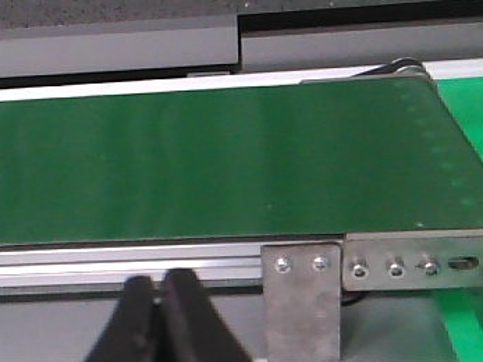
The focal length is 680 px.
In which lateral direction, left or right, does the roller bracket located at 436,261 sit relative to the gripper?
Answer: Right
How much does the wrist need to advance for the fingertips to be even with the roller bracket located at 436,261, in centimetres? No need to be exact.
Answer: Approx. 15 cm
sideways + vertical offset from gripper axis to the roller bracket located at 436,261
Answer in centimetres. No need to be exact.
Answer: Right: 12 cm, then down: 8 cm
